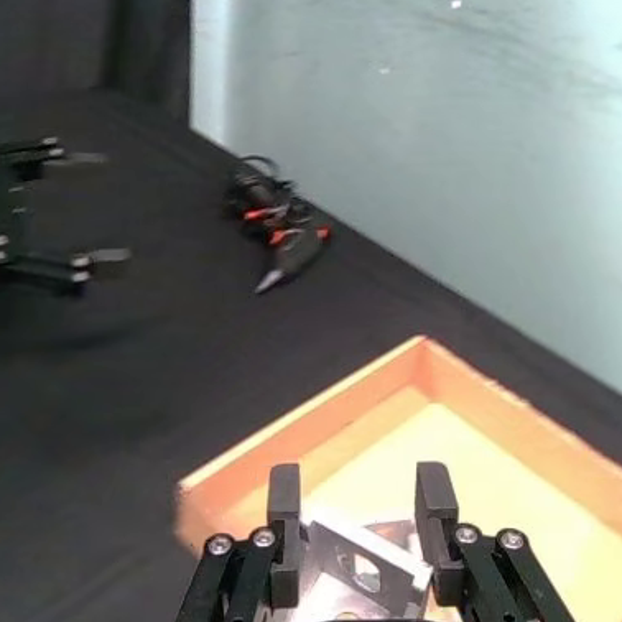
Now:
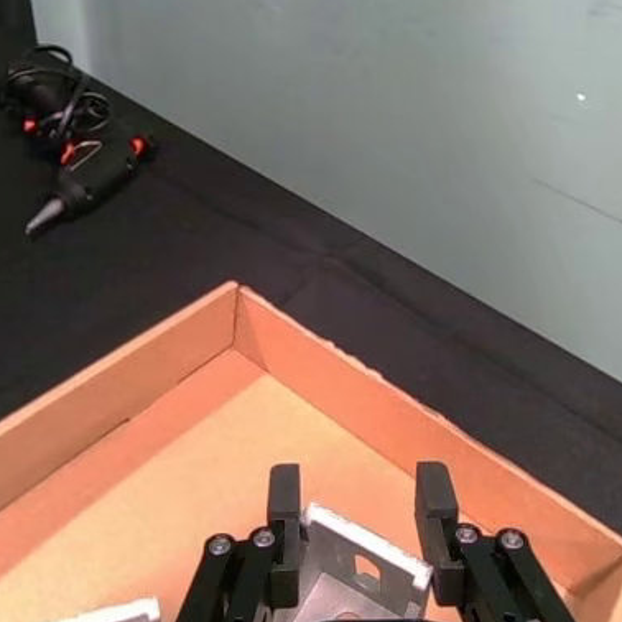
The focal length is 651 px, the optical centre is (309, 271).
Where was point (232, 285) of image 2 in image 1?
[421, 338]
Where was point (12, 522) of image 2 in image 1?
hidden
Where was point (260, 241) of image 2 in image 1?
[416, 311]
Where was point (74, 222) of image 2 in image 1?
[283, 287]
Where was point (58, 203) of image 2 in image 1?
[277, 273]
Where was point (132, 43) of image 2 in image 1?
[265, 142]
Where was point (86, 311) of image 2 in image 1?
[305, 349]
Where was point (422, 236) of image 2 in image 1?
[510, 321]
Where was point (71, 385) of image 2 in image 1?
[332, 390]
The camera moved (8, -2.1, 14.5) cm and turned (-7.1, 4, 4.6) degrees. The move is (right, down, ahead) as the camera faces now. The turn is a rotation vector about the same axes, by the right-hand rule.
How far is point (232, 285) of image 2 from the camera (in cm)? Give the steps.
Same point in image 1: (421, 338)
Lens distortion: small
Corrected for the turn = (421, 338) rotated by (7.1, -4, -4.6) degrees = (376, 250)
Shift in x = 376 - 232 = 144 px
Pixels from centre = 376 - 309 = 67 px
Depth = (focal length * move right - pixels from centre * move ahead) / shift = (651 * 8 - 67 * 14.5) / 144 = (5208 - 971.5) / 144 = 4236.5 / 144 = 29.4 cm
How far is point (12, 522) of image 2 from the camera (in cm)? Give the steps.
Same point in image 1: hidden, so can't triangulate
Depth ~ 23.7 cm
